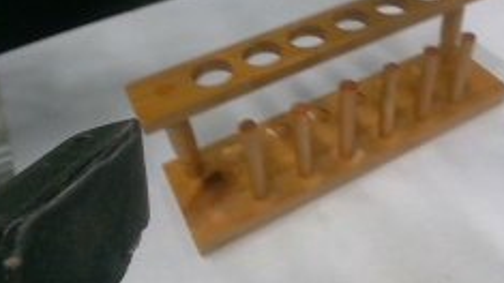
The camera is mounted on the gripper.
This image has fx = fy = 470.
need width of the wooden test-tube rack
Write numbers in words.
ten centimetres

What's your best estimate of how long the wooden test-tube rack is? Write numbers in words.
twenty-three centimetres

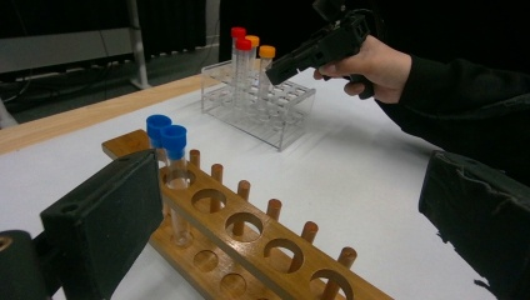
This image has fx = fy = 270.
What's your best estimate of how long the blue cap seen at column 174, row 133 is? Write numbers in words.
two centimetres

